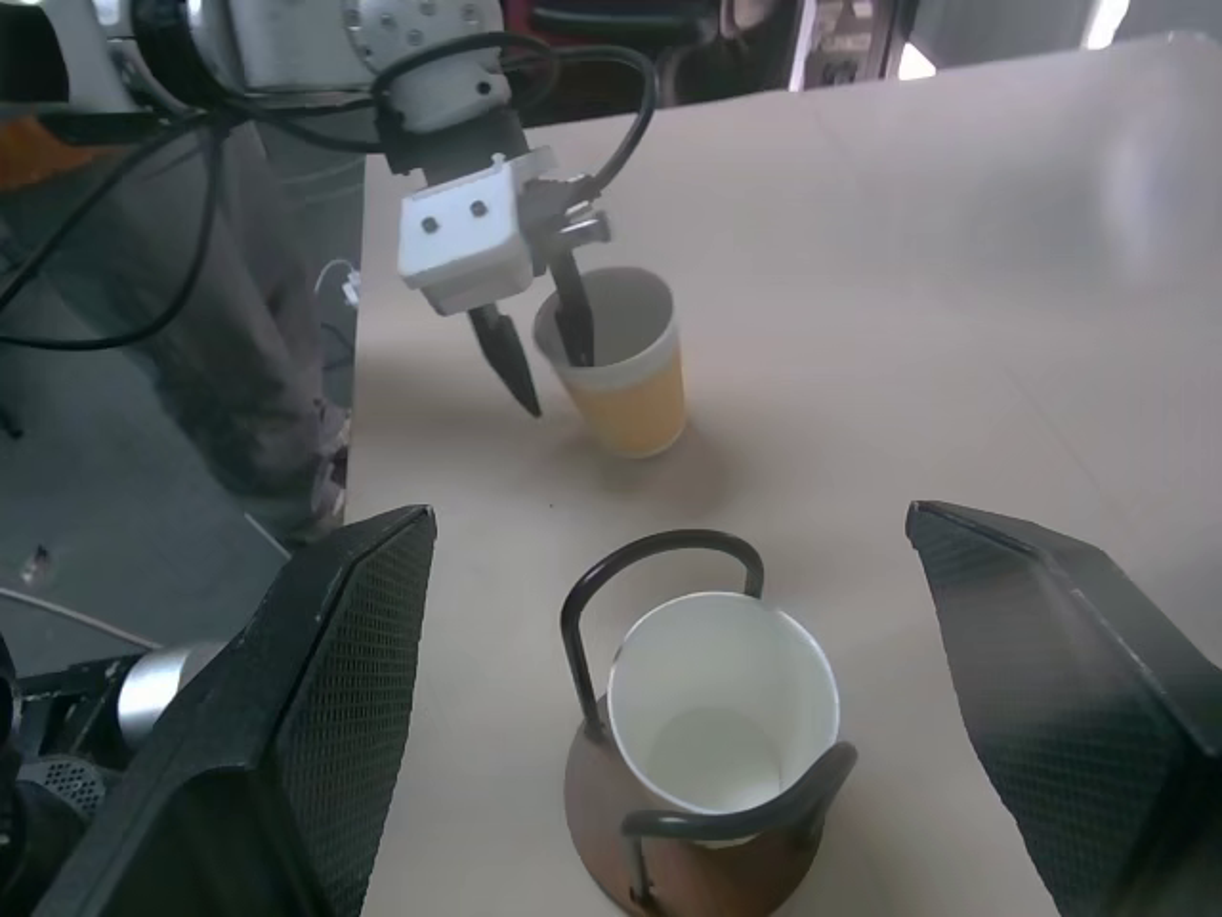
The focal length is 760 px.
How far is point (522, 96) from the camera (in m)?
0.323
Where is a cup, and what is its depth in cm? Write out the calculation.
Position in the image: (631, 396)
Opposite edges: (572, 396), (676, 329)
Apparent size = sqrt((676 - 572)**2 + (396 - 329)**2) = 124 px
Actual size ~ 6.2 cm
Depth = focal length * actual size / apparent size = 760 * 6.2 / 124 = 38.0 cm
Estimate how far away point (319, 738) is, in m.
0.065
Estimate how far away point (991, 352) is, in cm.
45.3
